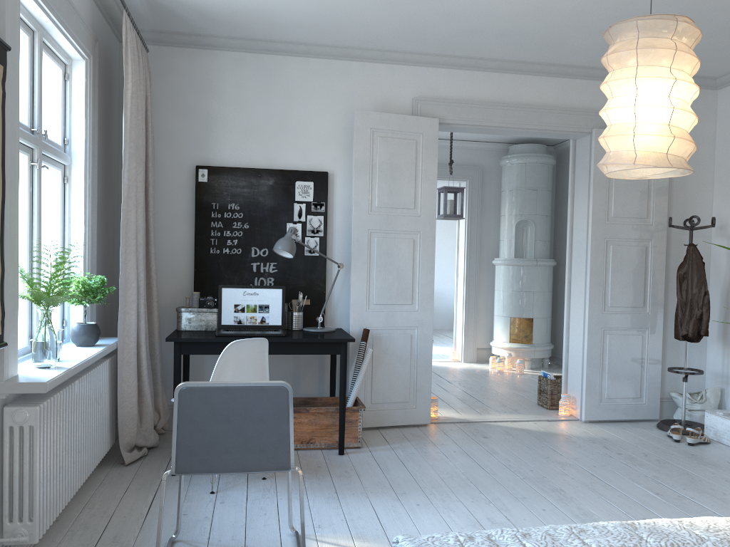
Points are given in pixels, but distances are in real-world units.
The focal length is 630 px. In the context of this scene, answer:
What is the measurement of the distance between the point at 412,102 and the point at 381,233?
104cm

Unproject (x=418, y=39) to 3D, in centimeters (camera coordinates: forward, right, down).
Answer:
(443, 38, -172)

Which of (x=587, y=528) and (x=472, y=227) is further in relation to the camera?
(x=472, y=227)

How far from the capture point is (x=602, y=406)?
5.09 metres

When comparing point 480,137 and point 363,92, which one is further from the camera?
point 480,137

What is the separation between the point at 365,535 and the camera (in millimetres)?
2868

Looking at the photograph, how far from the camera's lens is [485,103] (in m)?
4.87

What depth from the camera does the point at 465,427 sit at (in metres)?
4.84

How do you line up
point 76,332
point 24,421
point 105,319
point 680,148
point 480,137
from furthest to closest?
1. point 480,137
2. point 105,319
3. point 76,332
4. point 24,421
5. point 680,148

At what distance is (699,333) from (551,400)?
52.6 inches

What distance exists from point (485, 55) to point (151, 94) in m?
2.44

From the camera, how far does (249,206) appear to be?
4.58m

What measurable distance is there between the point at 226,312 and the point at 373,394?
1.26 m

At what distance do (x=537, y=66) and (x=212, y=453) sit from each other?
12.9 ft

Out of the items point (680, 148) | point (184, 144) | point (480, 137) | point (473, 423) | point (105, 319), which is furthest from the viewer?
point (480, 137)

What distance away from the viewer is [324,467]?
3.82 metres

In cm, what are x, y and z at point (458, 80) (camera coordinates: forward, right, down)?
(487, 72, -157)

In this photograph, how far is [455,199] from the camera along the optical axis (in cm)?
631

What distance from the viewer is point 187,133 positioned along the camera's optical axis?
4.54 meters

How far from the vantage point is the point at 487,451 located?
13.8 ft

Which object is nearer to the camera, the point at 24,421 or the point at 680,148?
the point at 680,148

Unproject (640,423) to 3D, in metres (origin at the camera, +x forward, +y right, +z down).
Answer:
(5.10, 2.23, 1.12)

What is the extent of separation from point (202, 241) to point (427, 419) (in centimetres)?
215
